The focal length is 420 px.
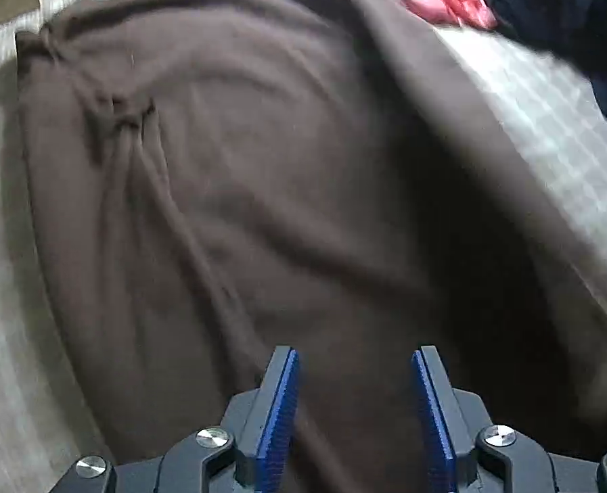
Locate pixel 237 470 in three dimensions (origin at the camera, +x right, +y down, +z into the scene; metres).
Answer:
(-0.015, 0.045, 0.075)

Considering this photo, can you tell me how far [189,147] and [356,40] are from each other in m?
0.190

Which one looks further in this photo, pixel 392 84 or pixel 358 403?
pixel 392 84

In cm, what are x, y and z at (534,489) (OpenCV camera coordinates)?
(3.9, 4.4, 5.6)

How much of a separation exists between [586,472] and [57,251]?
0.260 m

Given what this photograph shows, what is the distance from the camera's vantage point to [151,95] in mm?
285

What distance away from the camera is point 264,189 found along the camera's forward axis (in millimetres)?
262

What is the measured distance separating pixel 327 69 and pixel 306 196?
0.423ft

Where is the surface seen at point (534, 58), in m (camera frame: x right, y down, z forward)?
(0.277, -0.236, 0.417)

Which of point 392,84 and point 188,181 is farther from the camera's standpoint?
point 392,84

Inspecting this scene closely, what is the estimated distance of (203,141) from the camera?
27.2cm

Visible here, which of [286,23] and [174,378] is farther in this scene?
[286,23]

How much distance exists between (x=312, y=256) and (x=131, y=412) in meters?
0.137

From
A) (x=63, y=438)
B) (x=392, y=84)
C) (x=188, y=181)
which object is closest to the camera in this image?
(x=63, y=438)

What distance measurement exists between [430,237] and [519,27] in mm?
357

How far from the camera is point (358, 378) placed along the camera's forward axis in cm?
21.4

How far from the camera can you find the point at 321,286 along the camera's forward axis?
0.780ft

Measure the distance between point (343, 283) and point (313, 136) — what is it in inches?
4.34

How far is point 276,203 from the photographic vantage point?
10.18 inches

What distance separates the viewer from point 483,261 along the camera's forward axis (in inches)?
10.18

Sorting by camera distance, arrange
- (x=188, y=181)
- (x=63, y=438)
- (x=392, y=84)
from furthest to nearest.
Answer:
(x=392, y=84) > (x=188, y=181) > (x=63, y=438)

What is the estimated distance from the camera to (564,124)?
370 mm

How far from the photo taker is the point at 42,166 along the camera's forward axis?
241mm
